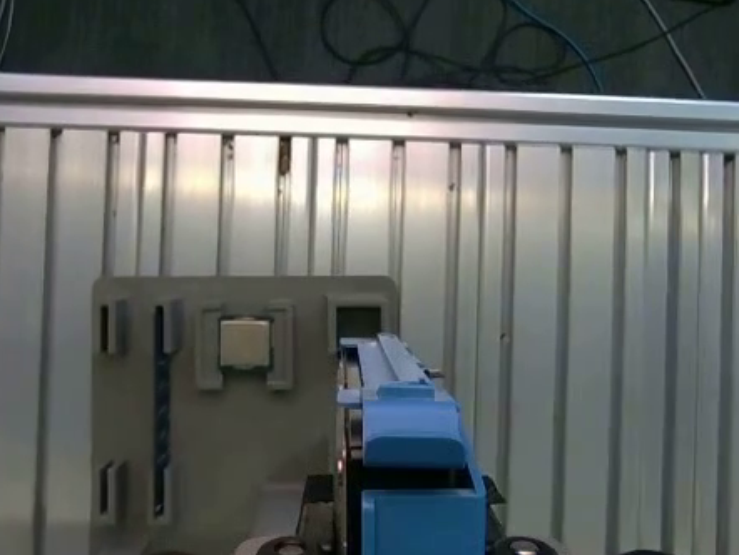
From the camera's viewpoint, the farther of the disk at pixel x=397, y=400 and the surface at x=547, y=311 is the surface at x=547, y=311.
In this image, the depth of the surface at x=56, y=159 is roughly 45.5 cm.
The range from the camera to the gray holder at pixel x=256, y=443 is 45.3 cm.
From the viewpoint of this photo, the small square chip at pixel x=241, y=343 is 43.9 cm away.
As the crow flies, the small square chip at pixel x=241, y=343 to the slatted table at pixel x=622, y=343 is 26.6 cm.
Along the camera's viewing axis, the surface at x=331, y=415 is 45.4 cm out.
In camera coordinates, the slatted table at pixel x=622, y=343 has a depth of 47.5 cm.
